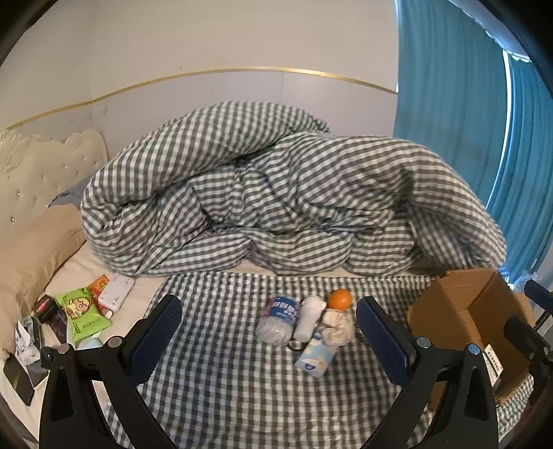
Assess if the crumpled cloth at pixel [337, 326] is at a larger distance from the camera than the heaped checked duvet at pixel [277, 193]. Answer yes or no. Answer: No
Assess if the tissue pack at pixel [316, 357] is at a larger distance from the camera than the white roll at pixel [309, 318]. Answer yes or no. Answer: No
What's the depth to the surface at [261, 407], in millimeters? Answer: The depth is 256 millimeters.
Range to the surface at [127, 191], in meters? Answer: 0.331 meters.
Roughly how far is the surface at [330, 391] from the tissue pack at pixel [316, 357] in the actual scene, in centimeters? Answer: It comes to 6.9 centimeters.
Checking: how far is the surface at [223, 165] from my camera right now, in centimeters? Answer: Its depth is about 46.0 centimeters.
